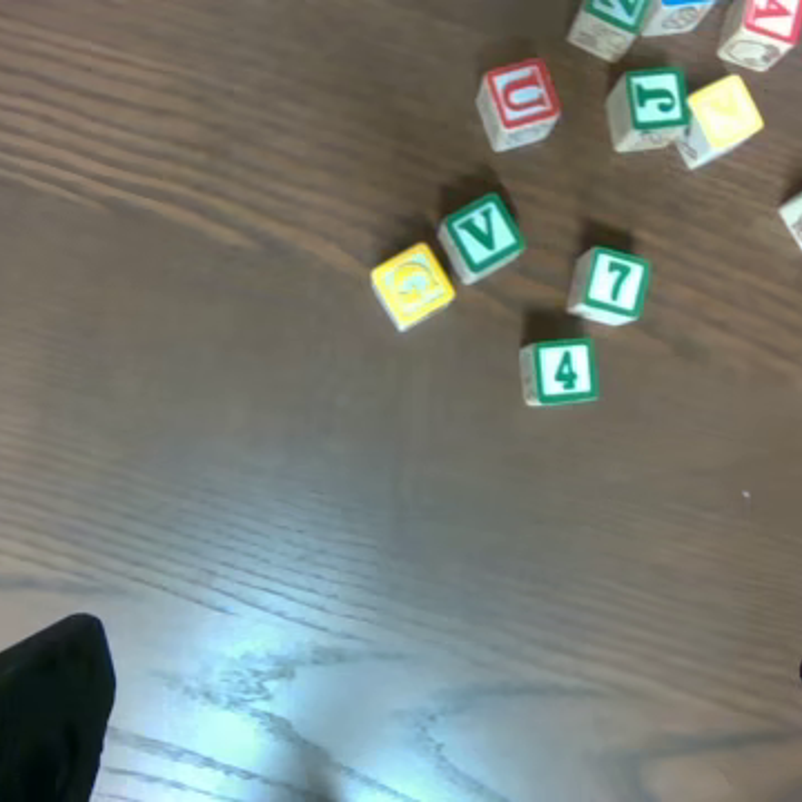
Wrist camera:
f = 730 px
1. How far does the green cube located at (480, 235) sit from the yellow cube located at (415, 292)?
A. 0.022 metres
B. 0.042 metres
B. 0.042 metres
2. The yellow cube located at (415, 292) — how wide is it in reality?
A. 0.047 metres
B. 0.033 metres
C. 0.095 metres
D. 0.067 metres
B. 0.033 metres
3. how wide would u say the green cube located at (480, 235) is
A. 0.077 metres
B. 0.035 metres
B. 0.035 metres
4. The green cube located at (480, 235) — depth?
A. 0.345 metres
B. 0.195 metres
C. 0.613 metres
A. 0.345 metres
